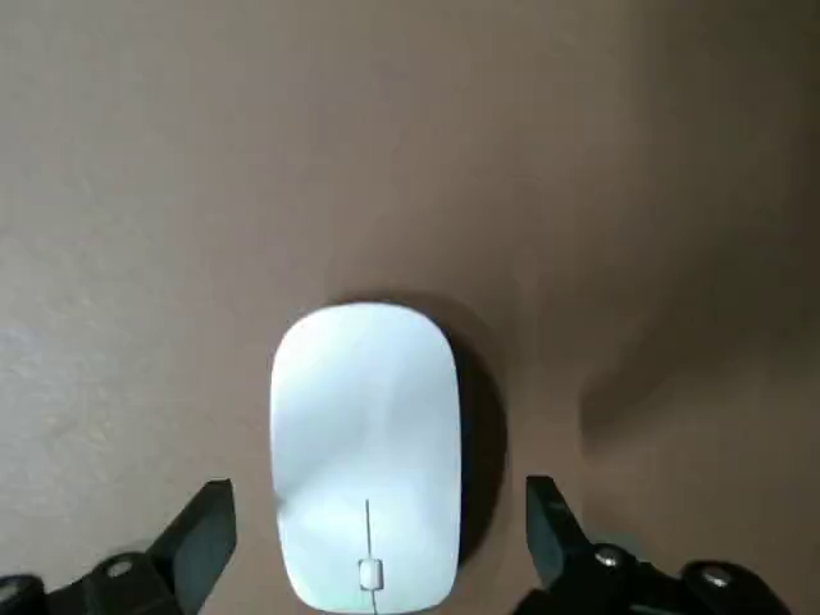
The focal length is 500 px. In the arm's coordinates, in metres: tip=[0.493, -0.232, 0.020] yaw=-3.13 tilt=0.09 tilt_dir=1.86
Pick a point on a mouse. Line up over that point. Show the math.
Mouse: pixel (365, 450)
Going straight down, the gripper lands at: (384, 483)
Gap right in the image ≈ -0.005 m
Gap up in the image ≈ 0.012 m
Image right, in the arm's axes = (cos(yaw), sin(yaw)) = (cos(-3.13), sin(-3.13)) = (-1.000, -0.012)
Image up, in the arm's axes = (-sin(yaw), cos(yaw)) = (0.012, -1.000)
Move = gap right · image right + gap up · image up = -0.005 · (-1.000, -0.012) + 0.012 · (0.012, -1.000) = (0.005, -0.012) m
Goal = tip + move = (0.493, -0.232) + (0.005, -0.012) = (0.498, -0.244) m
Distance to move = √(0.005² + (-0.012)²) = 0.013 m
Lined up before the move (within 0.02 m)? 0.013 < 0.02, so yes
